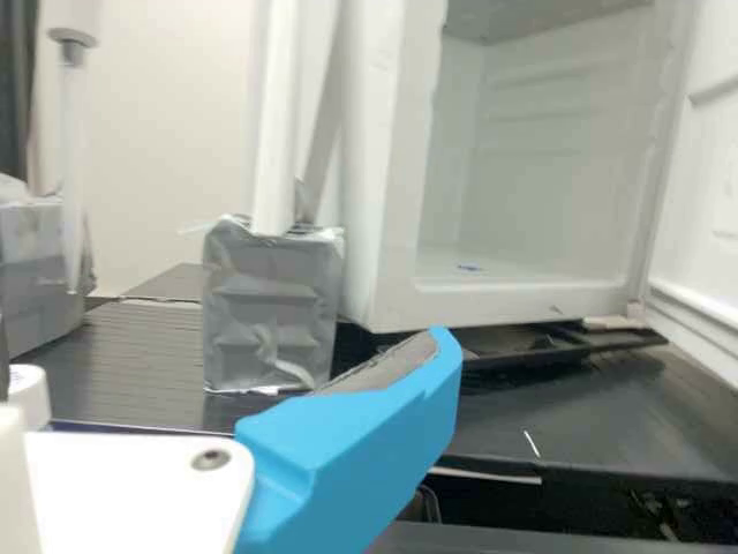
Input: How do the spot at [715, 308] and the spot at [152, 111] compare, which is closer to the camera?
Output: spot at [715, 308]
Input: Say whether the spot at [504, 218] is located less than 100 centimeters from the camera that shot this. (Y/N)
Output: Y
Input: Compute the depth of the spot at [496, 262] in camera coordinates. Use cm. Digits only.
Output: 56.8
Input: how far is it the spot at [496, 262] to the spot at [706, 359]
Use cm. Digits only.
Output: 23.1
Input: Tell me how far into the scene the spot at [663, 187] sits, measured from the camera. Use cm. Digits only.
Output: 48.0
